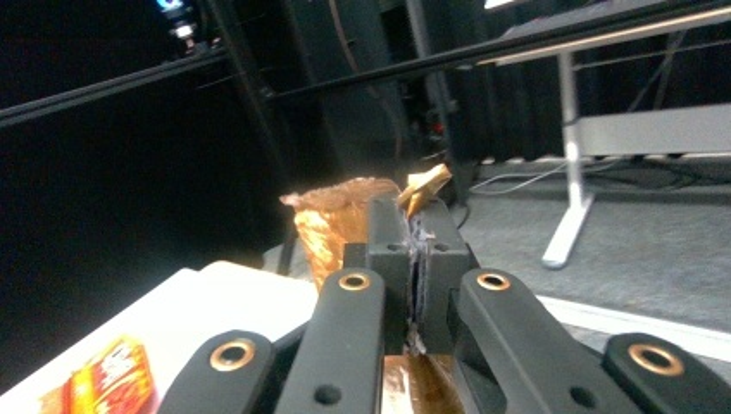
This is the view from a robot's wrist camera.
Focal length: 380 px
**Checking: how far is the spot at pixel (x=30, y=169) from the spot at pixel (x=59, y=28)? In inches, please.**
approximately 16.7 inches

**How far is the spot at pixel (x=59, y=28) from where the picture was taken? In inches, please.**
approximately 41.8 inches

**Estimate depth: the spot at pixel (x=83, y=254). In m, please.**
approximately 1.061 metres

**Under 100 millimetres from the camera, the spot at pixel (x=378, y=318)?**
yes

